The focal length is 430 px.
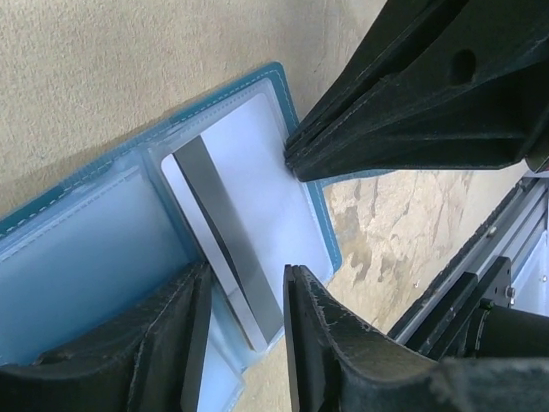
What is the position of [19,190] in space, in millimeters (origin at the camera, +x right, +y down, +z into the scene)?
(-66, -4, 110)

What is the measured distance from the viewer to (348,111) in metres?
0.141

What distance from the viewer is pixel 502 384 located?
1.26 inches

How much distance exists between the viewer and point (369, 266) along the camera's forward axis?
0.251 meters

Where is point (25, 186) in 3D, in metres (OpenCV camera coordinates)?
(-0.065, -0.005, 0.110)

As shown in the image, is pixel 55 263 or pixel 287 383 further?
pixel 287 383

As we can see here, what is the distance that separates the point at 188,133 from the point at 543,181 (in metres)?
0.579

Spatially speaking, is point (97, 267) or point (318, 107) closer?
point (97, 267)

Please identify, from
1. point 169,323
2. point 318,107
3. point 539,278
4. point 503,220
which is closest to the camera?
point 169,323

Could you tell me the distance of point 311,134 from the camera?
157 mm

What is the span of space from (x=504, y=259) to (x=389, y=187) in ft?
0.810

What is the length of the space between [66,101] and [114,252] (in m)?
0.044

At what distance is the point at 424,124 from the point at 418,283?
193mm

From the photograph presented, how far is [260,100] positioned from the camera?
6.40 inches

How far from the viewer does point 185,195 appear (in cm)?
14.0

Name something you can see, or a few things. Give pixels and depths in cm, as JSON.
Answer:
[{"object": "card", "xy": [223, 210], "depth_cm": 15.1}, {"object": "wallet", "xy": [68, 260], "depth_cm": 11.6}]

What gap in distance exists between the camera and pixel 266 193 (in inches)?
6.56

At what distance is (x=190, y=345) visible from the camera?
4.86 inches
